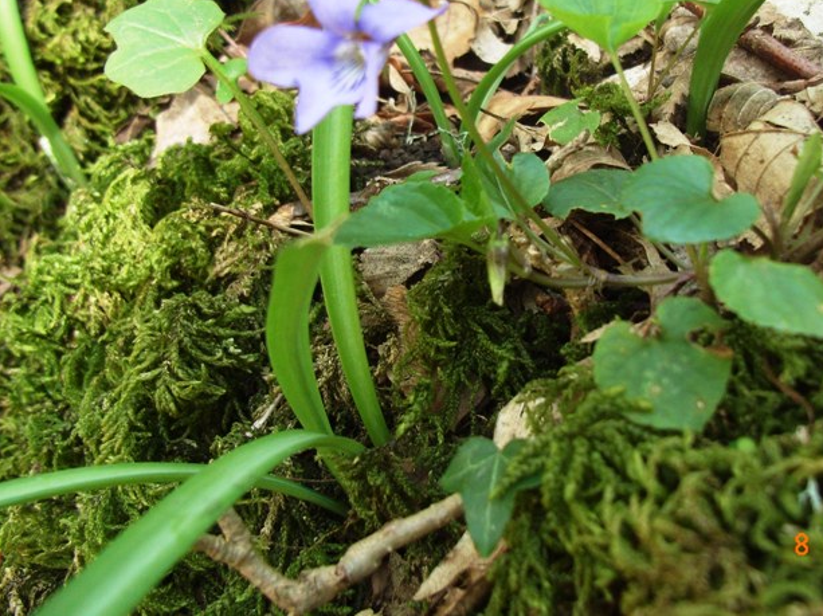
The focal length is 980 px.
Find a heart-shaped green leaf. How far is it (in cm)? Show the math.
Location: (686, 203)
Endpoints: (626, 185), (753, 222)
Span in pixels = sqrt((753 - 626)^2 + (222 - 185)^2) = 132 px
Actual span: about 1.6 cm
Depth = focal length * actual span / span in pixels = 980 * 1.6 / 132 = 11.9 cm
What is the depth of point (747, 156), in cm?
16.4
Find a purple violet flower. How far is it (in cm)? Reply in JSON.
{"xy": [337, 36], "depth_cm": 12.0}
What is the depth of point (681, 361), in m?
0.117
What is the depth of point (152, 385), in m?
0.176
